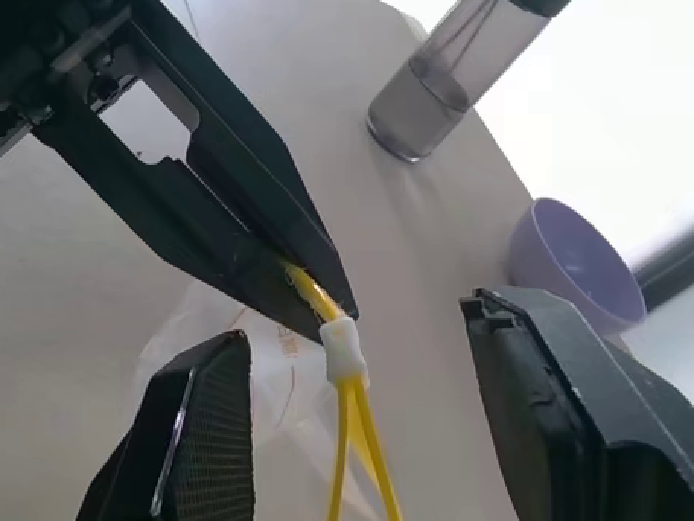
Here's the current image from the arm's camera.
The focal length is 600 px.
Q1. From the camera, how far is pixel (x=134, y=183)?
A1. Approx. 11.6 centimetres

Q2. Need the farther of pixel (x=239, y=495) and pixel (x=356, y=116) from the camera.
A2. Pixel (x=356, y=116)

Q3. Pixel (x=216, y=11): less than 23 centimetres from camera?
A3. No

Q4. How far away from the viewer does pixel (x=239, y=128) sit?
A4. Approx. 12.1 centimetres

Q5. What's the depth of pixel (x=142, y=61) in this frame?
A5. Approx. 12.1 centimetres

